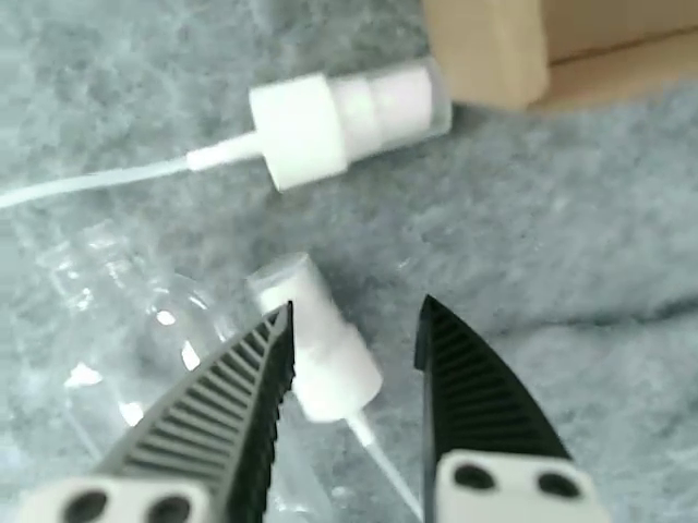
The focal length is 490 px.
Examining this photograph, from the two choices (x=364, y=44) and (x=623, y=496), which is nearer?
(x=364, y=44)

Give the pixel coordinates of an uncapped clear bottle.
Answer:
(104, 295)

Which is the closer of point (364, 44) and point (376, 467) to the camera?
point (364, 44)

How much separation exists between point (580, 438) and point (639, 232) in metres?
0.065

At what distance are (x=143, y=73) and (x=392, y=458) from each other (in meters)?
0.130

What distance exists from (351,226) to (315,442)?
6.9cm

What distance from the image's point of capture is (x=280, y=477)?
156 millimetres

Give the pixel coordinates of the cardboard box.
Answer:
(492, 49)

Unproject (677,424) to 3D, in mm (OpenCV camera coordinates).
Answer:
(99, 48, 146)

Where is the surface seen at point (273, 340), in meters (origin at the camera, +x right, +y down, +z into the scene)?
(-0.015, 0.018, 0.111)

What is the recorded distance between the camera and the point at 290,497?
160 millimetres

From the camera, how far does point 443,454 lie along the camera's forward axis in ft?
0.268

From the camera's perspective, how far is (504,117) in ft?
0.381

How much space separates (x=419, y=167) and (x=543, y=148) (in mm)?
29

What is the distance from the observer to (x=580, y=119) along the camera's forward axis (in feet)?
0.382

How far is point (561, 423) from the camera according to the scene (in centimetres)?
14.7

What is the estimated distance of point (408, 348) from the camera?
0.462 ft

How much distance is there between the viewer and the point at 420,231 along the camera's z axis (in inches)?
5.01
